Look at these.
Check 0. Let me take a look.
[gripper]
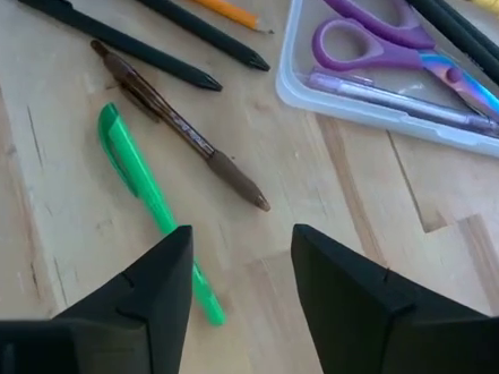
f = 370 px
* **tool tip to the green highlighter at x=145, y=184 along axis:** 3.9 in
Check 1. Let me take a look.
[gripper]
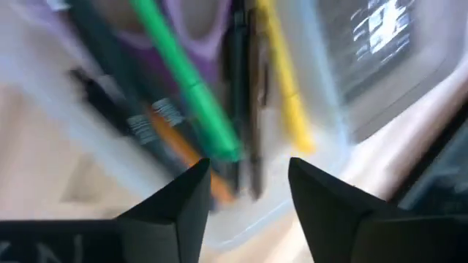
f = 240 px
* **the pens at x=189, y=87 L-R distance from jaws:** 1.4 in to the left
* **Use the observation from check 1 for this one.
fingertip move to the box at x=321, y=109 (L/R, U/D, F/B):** 2.4 in to the right; 0.2 in up; 3.6 in forward
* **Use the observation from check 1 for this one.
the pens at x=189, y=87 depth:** 5.3 in
